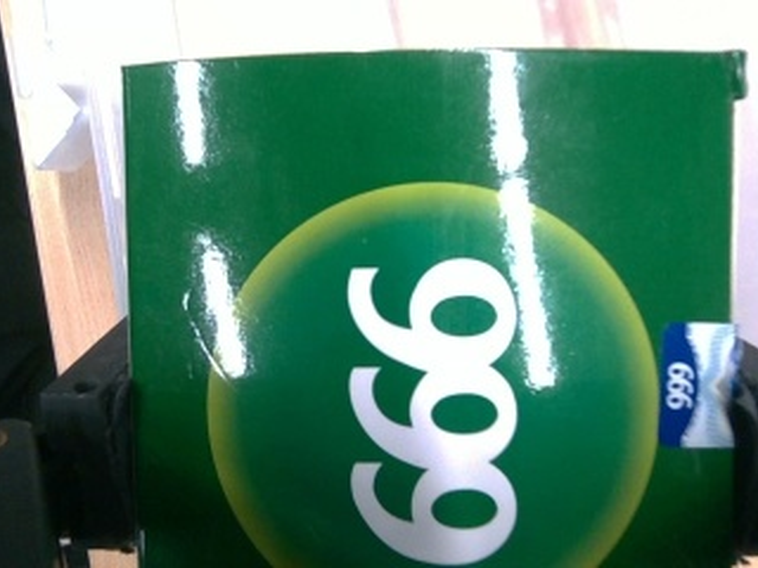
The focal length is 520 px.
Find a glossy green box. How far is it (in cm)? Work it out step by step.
Location: (432, 235)
Endpoints: (132, 306), (729, 309)
Size in pixels = √((729 − 132)² + (309 − 306)²) = 597 px
Physical size ≈ 7.7 cm
Distance = focal length × physical size ÷ size in pixels = 520 × 7.7 ÷ 597 = 6.7 cm
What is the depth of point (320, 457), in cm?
6.7
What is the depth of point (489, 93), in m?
0.062
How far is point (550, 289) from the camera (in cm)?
6.5
